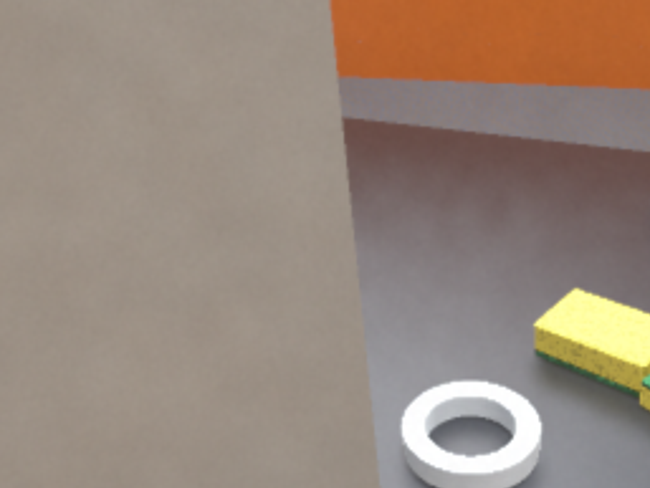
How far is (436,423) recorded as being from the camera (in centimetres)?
80.2

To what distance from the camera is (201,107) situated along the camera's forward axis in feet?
0.981

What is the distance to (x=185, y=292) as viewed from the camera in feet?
1.088

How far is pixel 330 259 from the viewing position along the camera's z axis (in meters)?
0.337

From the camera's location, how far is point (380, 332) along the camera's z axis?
3.047 feet

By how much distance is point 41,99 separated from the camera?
287 millimetres

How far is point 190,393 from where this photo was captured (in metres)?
0.355

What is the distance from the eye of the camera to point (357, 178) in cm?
122.3

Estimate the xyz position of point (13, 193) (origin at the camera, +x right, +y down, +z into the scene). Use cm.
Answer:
(-10.3, -1.7, 30.0)

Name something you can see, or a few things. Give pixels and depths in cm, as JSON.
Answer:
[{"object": "sponge", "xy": [605, 340], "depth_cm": 82.3}]
